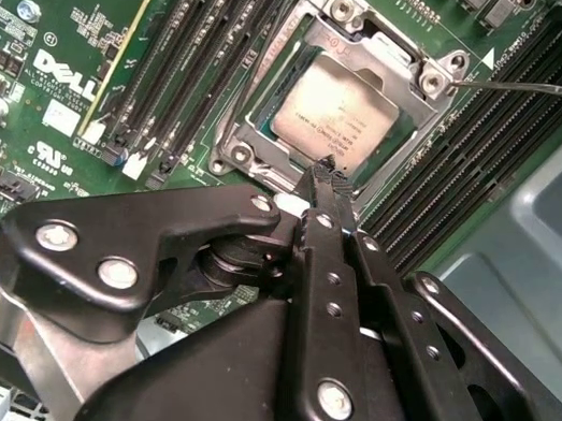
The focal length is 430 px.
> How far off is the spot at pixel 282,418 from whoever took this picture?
2.4 inches.
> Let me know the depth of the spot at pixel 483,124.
7.1 inches.
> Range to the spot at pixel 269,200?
4.7 inches.
